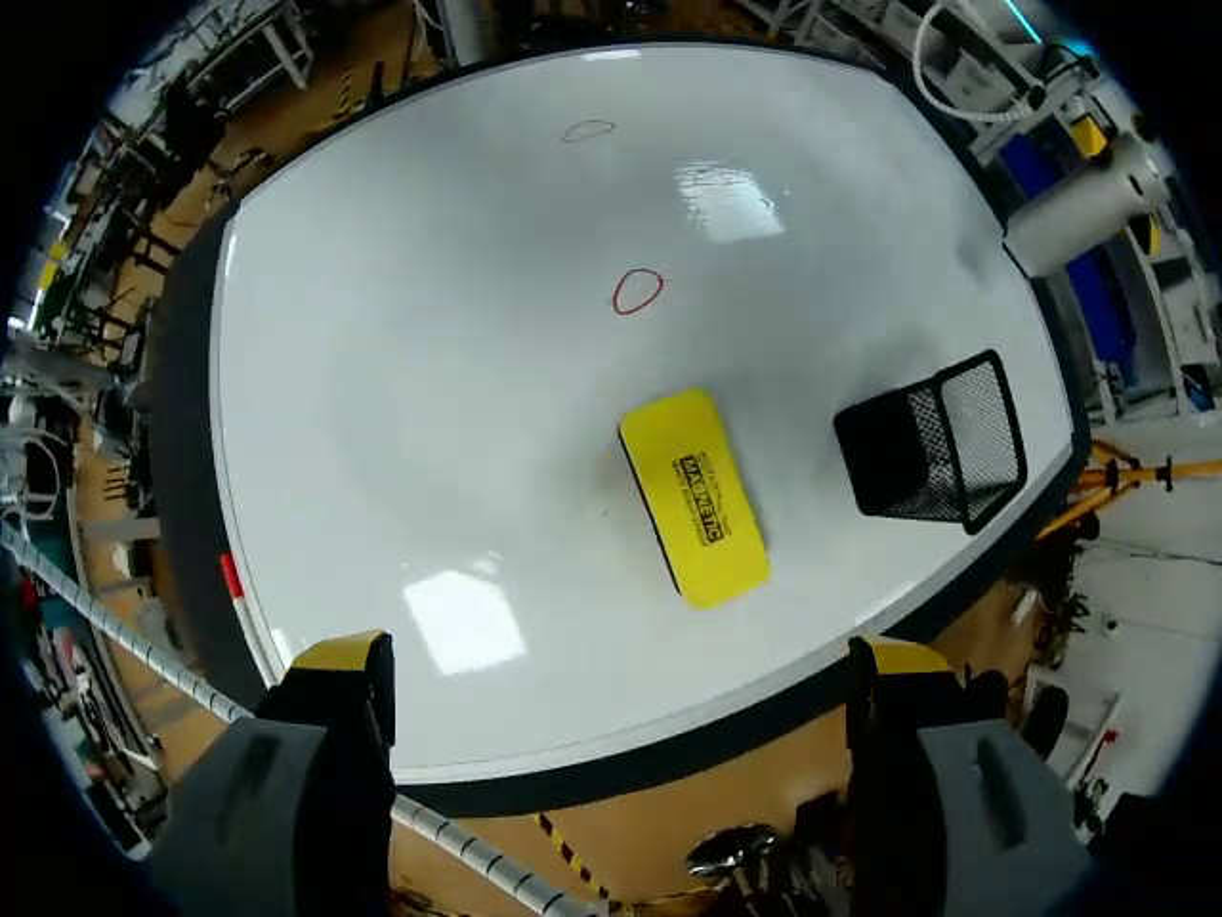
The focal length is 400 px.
<question>For this image, determine the depth of the yellow eraser at (673, 438). Use centimeters.</question>
<answer>~20.0 centimeters</answer>
<question>Give your best guess for how wide the yellow eraser at (673, 438) is. Use centimeters.</question>
<answer>~4.8 centimeters</answer>
<question>Actual length of the yellow eraser at (673, 438), please. Use centimeters.</question>
<answer>~10.8 centimeters</answer>
